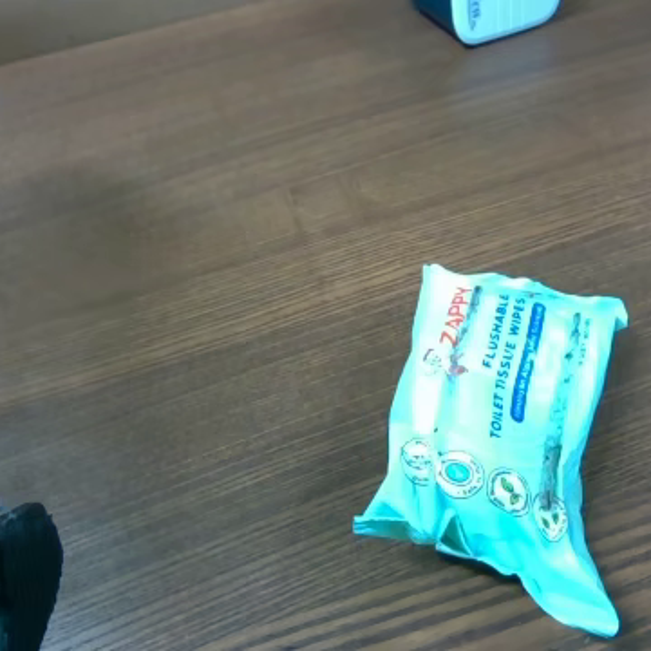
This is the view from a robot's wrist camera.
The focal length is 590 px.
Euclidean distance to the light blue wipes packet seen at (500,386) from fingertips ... 10.6 cm.
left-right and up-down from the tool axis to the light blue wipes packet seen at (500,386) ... Right by 4.5 cm, down by 2.9 cm.
